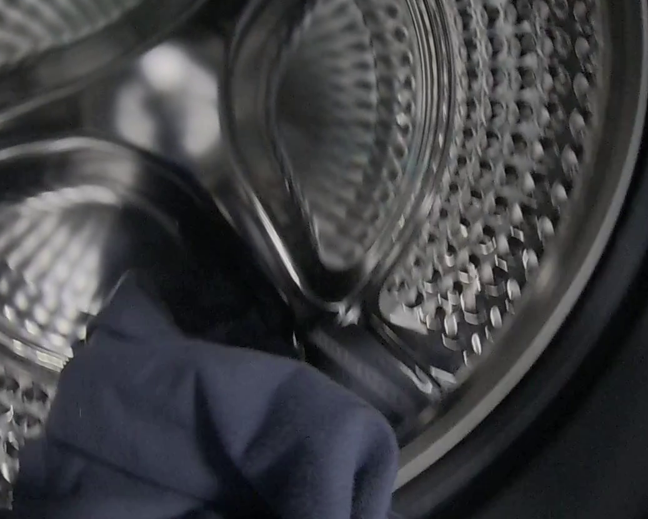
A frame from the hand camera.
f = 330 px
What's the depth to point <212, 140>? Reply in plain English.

The camera is separated from point <212, 140> by 23.9 cm.

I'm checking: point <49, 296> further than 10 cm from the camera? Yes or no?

yes

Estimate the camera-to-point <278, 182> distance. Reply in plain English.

The z-distance from the camera to point <278, 182> is 27.4 cm.

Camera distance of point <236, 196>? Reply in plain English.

Point <236, 196> lies at roughly 26.0 cm from the camera.

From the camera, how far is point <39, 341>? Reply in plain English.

Relative to the camera, point <39, 341> sits at a depth of 21.9 cm.

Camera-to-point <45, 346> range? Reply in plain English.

Point <45, 346> lies at roughly 22.2 cm from the camera.

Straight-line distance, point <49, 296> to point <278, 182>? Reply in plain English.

In the real scene, point <49, 296> and point <278, 182> are separated by 21.4 cm, point to point.

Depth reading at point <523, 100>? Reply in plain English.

The distance between the lens and point <523, 100> is 22.3 cm.

